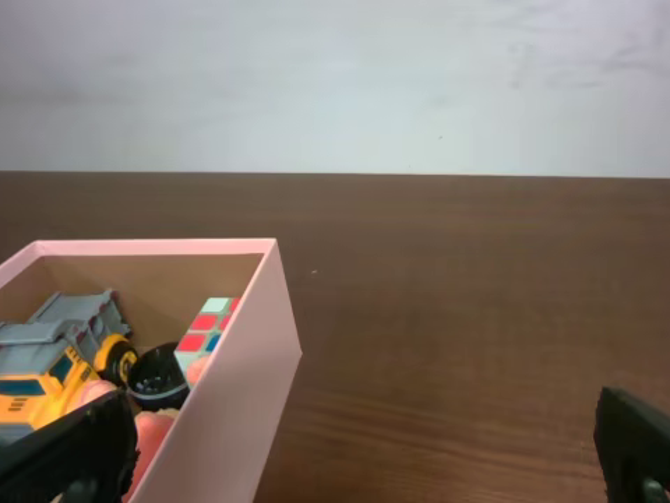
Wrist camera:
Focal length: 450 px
- Is point (7, 274) less than 200 millimeters out from the lens? Return a boolean.
- False
- How far away does point (485, 317) sit from the point where this was shot (millimetres)? Reply in plain English.
- It's about 361 millimeters away.
- please estimate depth for point (263, 302)
(Unit: millimetres) Reply in plain English.
- Close to 281 millimeters.
- Can you tell if point (145, 125) is closer to the camera than point (108, 377)? Return a boolean.
- False
- Let me know the depth of point (94, 132). (Unit: millimetres) Reply in plain English.
- Approximately 736 millimeters.
- What distance is point (134, 118) from the camera at (millimetres)? Reply in plain English.
- Point (134, 118) sits about 702 millimeters away.
- how far is point (485, 317) from point (263, 302) in real life
(Unit: millimetres) Reply in plain English.
- About 185 millimeters, straight-line.
